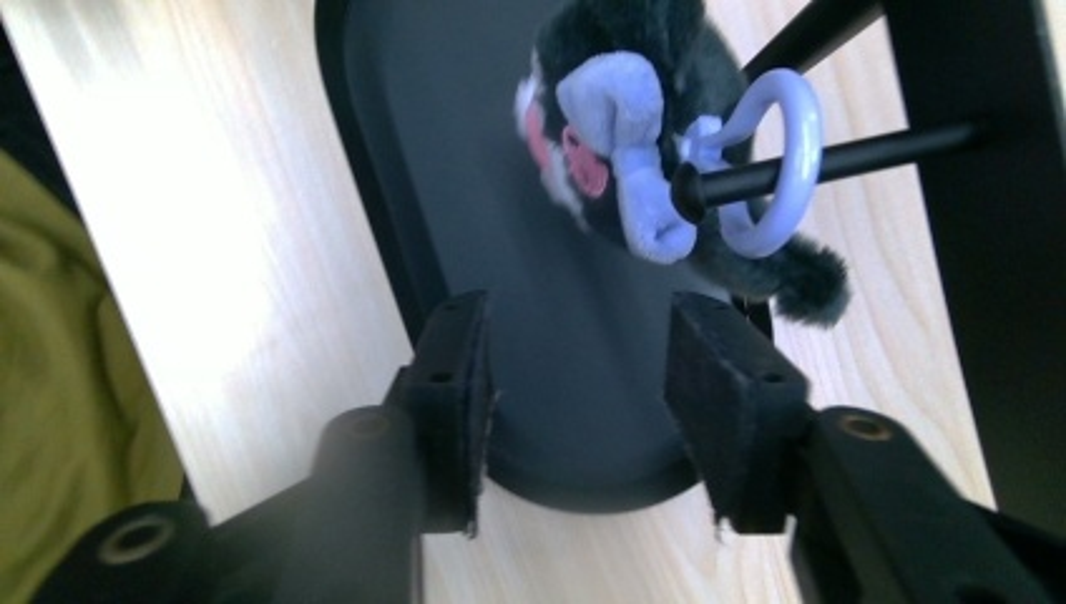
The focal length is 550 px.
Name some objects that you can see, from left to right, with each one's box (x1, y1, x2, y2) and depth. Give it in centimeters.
- olive green cloth: [0, 151, 181, 601]; 31.9 cm
- black tray: [317, 0, 724, 511]; 25.8 cm
- black rack: [747, 0, 1066, 534]; 7.6 cm

